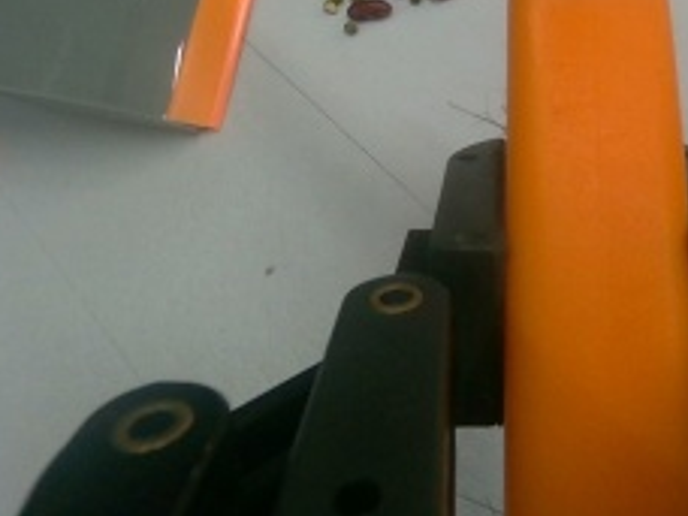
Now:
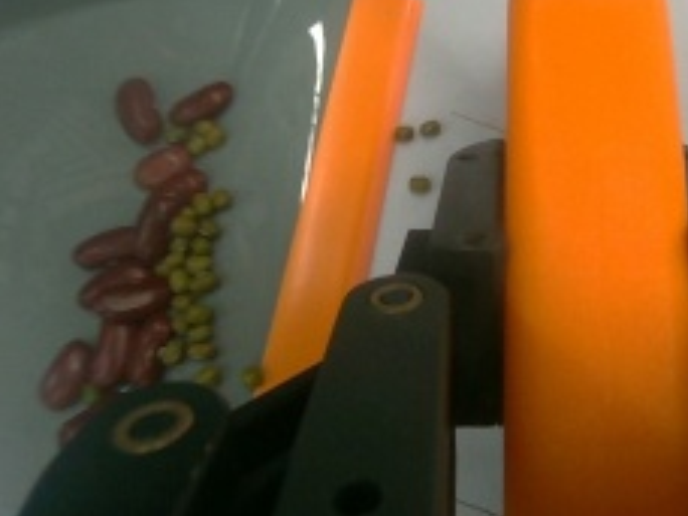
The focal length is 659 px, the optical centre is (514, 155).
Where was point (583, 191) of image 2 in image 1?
moved
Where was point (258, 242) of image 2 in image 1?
out of view
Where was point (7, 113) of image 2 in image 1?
out of view
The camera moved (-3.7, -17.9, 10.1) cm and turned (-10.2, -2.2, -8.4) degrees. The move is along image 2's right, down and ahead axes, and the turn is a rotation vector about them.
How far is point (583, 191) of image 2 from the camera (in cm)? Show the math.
In image 1: it moved, so can't triangulate
Estimated depth ~ 8.2 cm
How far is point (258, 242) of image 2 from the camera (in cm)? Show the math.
In image 1: out of view, so can't triangulate
Estimated depth ~ 14.7 cm
